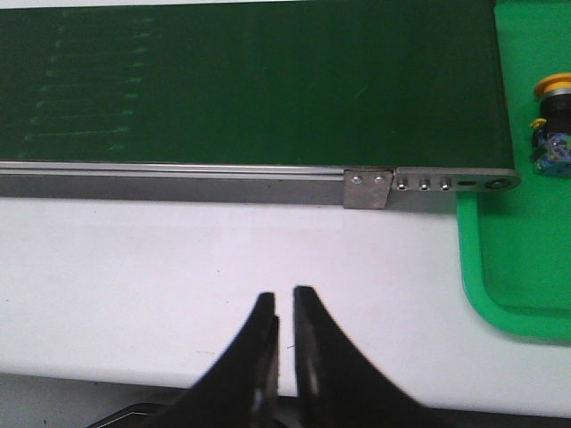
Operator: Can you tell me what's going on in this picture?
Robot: A blurry black gripper reaches over a white surface with a dark green, metal-edged panel across the top and a bright green tray at the right holding a dark object with an orange-yellow end.
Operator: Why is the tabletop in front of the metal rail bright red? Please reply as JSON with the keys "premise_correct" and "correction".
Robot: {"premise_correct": false, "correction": "The tabletop is white, not bright red."}
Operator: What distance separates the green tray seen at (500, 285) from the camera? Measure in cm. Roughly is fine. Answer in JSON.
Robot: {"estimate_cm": 32}
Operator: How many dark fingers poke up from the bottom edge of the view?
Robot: Two
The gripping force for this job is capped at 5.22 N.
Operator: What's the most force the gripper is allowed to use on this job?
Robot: 5.22 N
